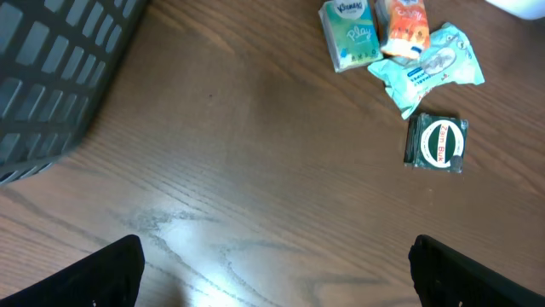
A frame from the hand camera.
How far do I need to slide sideways to line up with the snack bag at (402, 17), in inches?
It comes to 5.3 inches right.
how far ahead of the gripper tips is the dark green packet along its axis
(in inches)
9.1 inches ahead.
What lateral offset do the fingertips have to make up to be aligned with the dark green packet, in inches?
About 7.5 inches right, I think.
